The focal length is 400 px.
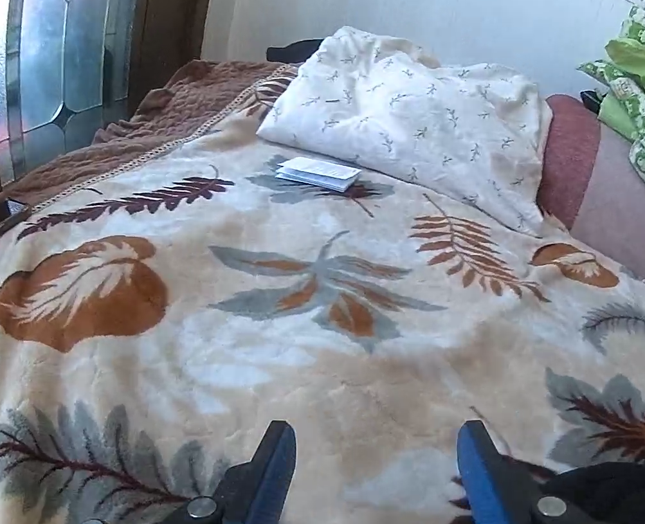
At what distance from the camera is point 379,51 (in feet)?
1.87

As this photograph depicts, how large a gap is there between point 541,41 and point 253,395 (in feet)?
2.91

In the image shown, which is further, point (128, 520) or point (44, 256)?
point (44, 256)

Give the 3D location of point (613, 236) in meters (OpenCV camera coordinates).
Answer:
(0.452, -0.058, 0.502)

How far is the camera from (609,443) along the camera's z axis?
0.20 meters

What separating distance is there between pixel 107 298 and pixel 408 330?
0.636ft

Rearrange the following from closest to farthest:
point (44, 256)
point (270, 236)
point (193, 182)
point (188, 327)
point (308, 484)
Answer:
1. point (308, 484)
2. point (188, 327)
3. point (44, 256)
4. point (270, 236)
5. point (193, 182)

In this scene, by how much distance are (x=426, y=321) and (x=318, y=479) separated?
153 mm

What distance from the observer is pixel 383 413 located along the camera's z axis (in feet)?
0.60

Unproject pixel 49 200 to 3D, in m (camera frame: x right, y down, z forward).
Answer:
(-0.283, -0.075, 0.336)

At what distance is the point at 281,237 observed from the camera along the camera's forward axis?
33.2 cm

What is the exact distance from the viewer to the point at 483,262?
1.227ft

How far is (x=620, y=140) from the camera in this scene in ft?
1.62

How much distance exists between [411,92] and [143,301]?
1.384 ft

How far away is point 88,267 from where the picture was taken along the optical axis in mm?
233

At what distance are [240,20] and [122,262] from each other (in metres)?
1.01

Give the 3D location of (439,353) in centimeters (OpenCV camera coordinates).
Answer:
(7.3, 5.7, 23.4)

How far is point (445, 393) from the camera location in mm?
218

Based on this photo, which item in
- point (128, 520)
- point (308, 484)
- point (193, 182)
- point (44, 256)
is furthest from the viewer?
point (193, 182)

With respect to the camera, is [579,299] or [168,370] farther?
[579,299]

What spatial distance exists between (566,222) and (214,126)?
53.8 centimetres

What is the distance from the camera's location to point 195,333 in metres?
0.22

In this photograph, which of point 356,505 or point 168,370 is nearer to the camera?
point 356,505
